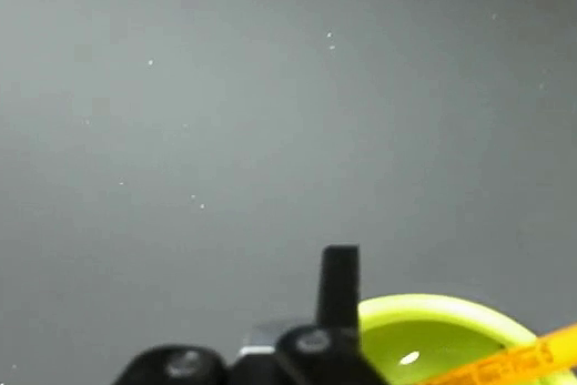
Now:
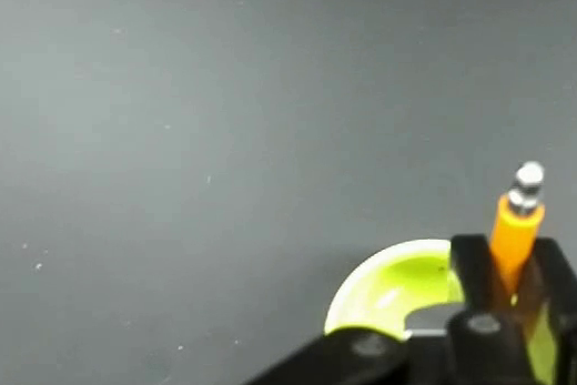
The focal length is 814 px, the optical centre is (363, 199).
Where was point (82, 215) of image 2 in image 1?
[73, 319]
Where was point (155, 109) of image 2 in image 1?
[192, 178]
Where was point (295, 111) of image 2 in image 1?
[390, 204]
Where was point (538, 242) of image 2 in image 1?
on the gripper
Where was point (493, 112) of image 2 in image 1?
out of view
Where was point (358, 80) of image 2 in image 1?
[491, 167]
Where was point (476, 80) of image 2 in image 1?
out of view
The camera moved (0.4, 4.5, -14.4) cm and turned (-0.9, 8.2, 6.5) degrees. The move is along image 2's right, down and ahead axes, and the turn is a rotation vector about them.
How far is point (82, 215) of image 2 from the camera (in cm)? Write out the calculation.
In image 1: (73, 319)
Lens distortion: small
With the camera's turn undone = (73, 319) rotated by (0.9, -8.2, -6.5) degrees = (-49, 354)
Shift in y = 354 − 215 = 139 px
Pixels from centre = 354 − 199 = 155 px
Depth = (focal length × move down − pixels from centre × move ahead) ÷ shift = (814 × 4.5 − 155 × (-14.4)) ÷ 139 = (3663 − (-2232)) ÷ 139 = 5895 ÷ 139 = 42.4 cm
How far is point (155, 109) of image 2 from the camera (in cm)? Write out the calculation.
In image 1: (192, 178)
Lens distortion: small
With the camera's turn undone = (192, 178) rotated by (0.9, -8.2, -6.5) degrees = (64, 191)
Shift in x = 64 − 155 = -91 px
Pixels from centre = 64 − 363 = -299 px
Depth = (focal length × move right − pixels from centre × move ahead) ÷ shift = (814 × 0.4 − (-299) × (-14.4)) ÷ (-91) = (325.6 − 4305.6) ÷ (-91) = -3980 ÷ (-91) = 43.7 cm
